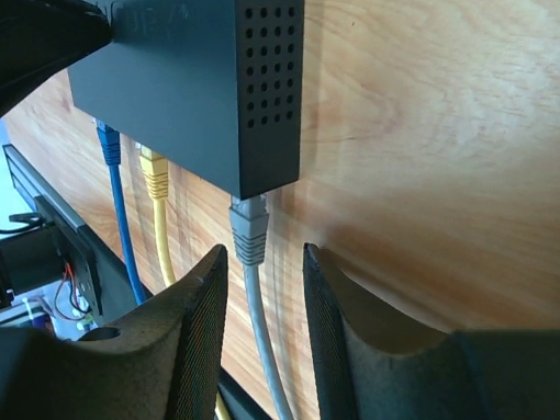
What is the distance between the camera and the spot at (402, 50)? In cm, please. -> 10.4 cm
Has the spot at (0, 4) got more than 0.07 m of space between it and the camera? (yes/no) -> yes
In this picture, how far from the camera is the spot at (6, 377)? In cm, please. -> 3.2 cm
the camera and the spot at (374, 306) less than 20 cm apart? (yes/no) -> yes
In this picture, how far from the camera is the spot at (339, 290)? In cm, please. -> 10.4 cm
